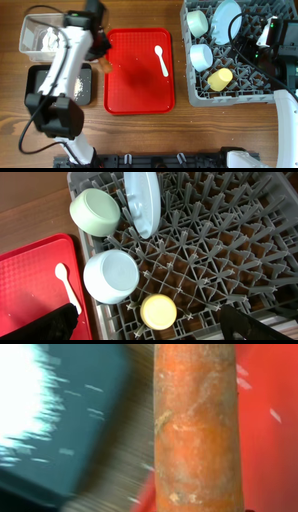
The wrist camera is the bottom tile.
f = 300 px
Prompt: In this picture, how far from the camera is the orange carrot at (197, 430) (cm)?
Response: 7 cm

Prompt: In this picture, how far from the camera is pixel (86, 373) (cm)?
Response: 25 cm

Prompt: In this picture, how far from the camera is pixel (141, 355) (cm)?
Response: 24 cm

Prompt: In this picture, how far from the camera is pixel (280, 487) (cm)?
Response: 25 cm

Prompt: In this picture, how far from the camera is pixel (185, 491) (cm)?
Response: 7 cm

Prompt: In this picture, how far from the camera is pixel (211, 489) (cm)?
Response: 7 cm

